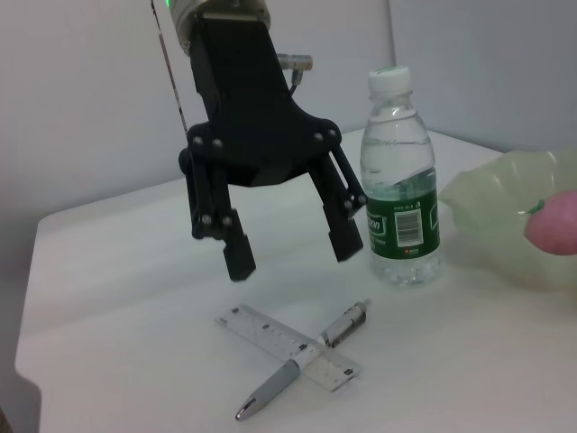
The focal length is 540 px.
Q: Distance of the spot at 273,345 from camera < 30 centimeters? Answer yes or no.
A: No.
Q: Estimate how far from the lens the spot at 432,200 is. Give it in cm.
A: 43.9
Q: What's the 3D distance the spot at 127,45 to the spot at 150,239 (cm)?
A: 29.9
Q: Looking at this photo, what's the depth of the spot at 73,259 (cm)?
A: 63.2
Q: does the spot at 150,239 sit further than 100 centimeters away from the lens
Answer yes or no.
A: No.
Q: The spot at 187,92 vs the spot at 196,259: is the first one nearer the camera? Answer yes or no.
A: No.
Q: What is the direct line distance between the spot at 432,200 and the spot at 73,259 (cm)?
A: 41.7
